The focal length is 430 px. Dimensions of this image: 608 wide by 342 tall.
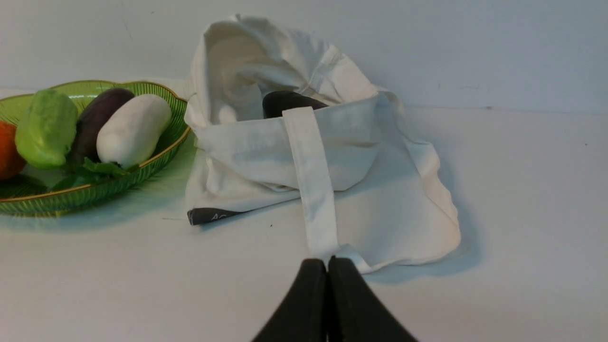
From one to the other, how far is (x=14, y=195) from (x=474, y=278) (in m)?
0.399

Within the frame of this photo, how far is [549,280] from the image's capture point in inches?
12.56

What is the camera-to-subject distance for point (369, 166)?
1.412 feet

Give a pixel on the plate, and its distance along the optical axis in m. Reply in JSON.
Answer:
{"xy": [95, 190], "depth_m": 0.352}

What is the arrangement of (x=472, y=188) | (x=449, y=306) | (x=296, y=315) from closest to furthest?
1. (x=296, y=315)
2. (x=449, y=306)
3. (x=472, y=188)

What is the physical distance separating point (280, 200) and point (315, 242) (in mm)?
75

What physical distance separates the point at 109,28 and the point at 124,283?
37.1 centimetres

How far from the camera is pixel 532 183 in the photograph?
42.0 centimetres

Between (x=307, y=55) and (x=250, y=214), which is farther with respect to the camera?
(x=307, y=55)

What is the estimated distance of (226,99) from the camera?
1.497 ft

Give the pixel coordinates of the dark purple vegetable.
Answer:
[289, 101]

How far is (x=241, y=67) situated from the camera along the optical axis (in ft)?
1.592

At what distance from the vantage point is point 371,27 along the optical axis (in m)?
0.510

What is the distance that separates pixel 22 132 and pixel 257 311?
254mm

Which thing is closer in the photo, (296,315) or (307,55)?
(296,315)

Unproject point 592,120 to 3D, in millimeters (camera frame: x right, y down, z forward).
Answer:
(357, -69, 532)

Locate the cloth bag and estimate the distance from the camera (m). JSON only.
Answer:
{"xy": [389, 190], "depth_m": 0.404}

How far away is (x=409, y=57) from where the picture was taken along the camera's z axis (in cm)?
52.7

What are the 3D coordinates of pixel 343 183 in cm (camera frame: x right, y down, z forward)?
(3.8, 0.7, 40.7)

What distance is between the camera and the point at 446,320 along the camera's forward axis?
0.939ft
